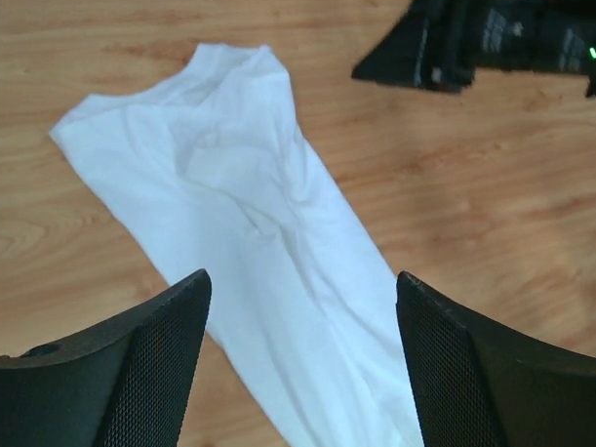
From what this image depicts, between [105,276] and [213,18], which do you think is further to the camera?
[213,18]

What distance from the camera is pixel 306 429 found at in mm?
417

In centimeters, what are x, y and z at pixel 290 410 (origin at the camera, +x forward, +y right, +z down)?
(41.7, -0.9, 20.7)

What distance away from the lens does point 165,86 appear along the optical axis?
17.84 inches

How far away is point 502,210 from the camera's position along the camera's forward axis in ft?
1.776

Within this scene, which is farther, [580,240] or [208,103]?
[580,240]

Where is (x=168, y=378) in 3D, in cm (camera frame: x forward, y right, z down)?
(10.3, -3.5, 4.2)

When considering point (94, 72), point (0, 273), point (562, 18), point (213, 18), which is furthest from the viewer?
point (213, 18)

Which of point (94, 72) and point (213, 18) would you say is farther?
point (213, 18)

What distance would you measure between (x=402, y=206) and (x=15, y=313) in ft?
1.473

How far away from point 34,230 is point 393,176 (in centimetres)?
42.0

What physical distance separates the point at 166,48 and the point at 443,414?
492 millimetres

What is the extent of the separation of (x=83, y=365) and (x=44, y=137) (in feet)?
1.425

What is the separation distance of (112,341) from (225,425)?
373mm

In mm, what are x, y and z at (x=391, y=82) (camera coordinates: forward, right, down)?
(351, 87, -130)

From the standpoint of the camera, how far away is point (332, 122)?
0.500m

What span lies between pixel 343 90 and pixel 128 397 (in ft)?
1.624

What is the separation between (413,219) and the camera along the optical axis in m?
0.502

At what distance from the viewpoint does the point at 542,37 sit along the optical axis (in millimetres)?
281

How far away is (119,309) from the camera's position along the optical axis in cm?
39.6

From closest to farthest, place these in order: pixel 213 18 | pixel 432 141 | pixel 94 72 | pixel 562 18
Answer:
pixel 562 18 → pixel 94 72 → pixel 213 18 → pixel 432 141

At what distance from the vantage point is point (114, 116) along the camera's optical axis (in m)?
0.426

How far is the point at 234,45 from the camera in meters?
0.488
